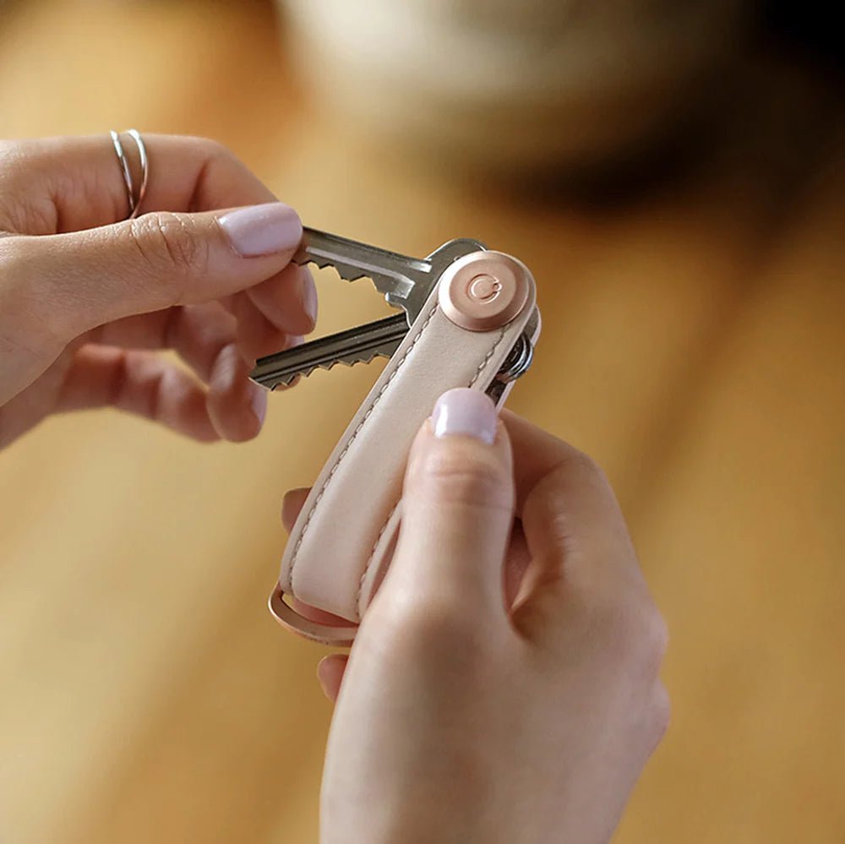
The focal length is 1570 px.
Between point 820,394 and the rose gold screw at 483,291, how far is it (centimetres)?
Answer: 17.6
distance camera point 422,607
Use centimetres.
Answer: 27.2
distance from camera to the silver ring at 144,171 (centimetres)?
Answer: 36.3
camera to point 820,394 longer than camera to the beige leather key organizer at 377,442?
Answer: Yes.
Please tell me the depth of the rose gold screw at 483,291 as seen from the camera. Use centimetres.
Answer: 30.6
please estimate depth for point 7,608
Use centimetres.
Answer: 42.3
